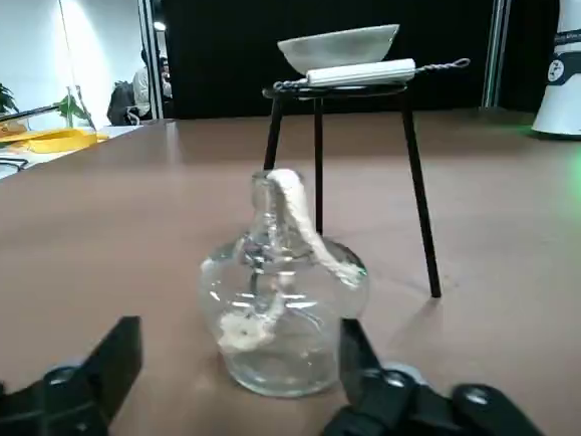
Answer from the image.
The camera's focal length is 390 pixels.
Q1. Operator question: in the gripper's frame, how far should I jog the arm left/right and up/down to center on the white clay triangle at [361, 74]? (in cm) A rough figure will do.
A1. right by 6 centimetres and up by 11 centimetres

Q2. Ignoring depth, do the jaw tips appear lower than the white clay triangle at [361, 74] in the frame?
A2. yes

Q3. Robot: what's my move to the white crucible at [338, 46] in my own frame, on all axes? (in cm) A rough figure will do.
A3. right by 5 centimetres, up by 12 centimetres and forward by 5 centimetres

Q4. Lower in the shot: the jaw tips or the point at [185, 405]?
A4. the point at [185, 405]

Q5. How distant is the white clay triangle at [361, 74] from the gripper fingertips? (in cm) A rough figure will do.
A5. 13 centimetres

